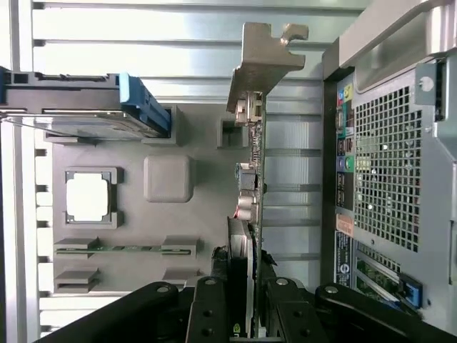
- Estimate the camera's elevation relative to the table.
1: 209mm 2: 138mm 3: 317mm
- 3
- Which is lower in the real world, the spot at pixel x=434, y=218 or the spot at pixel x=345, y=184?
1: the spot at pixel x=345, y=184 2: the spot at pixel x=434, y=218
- 1
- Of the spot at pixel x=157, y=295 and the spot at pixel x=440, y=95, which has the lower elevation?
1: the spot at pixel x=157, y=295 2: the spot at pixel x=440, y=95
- 2
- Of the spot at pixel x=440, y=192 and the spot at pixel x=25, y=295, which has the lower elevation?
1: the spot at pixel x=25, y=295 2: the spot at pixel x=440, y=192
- 1
